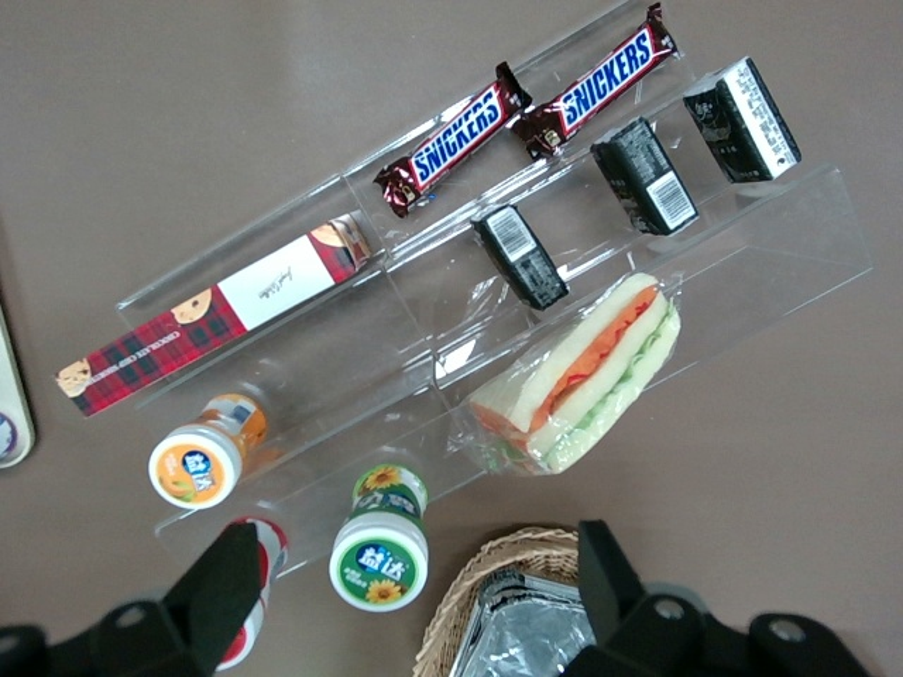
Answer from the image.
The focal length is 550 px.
(1) Does the sandwich fit in 20 millimetres of space side to side?
Solution: No
(2) How far away does the sandwich sit from the point where this was shot? I need it in mm. Roughly is fine.
Solution: 284 millimetres
